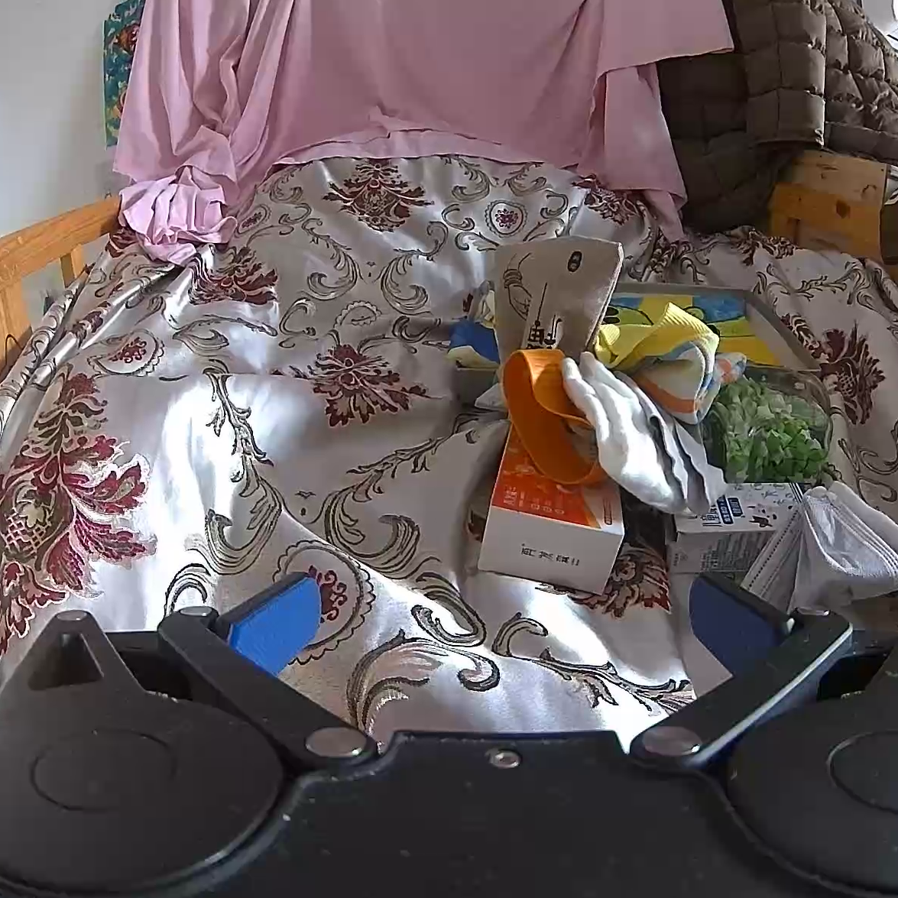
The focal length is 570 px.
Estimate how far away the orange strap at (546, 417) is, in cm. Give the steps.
Real size ≈ 9.1 cm
Edge pixels: (523, 350), (570, 486)
Size in pixels = √((570 - 523)² + (486 - 350)²) = 144 px
Depth = focal length · real size / size in pixels = 570 · 9.1 / 144 = 36.0 cm
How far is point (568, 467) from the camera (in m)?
0.360
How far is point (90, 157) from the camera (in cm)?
97.7
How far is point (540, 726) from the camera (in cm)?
21.7
